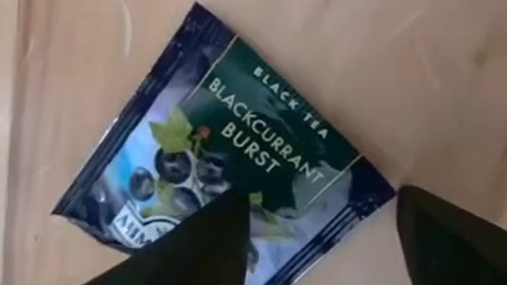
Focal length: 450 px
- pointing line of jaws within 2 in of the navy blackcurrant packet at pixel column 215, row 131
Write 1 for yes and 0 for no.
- 1
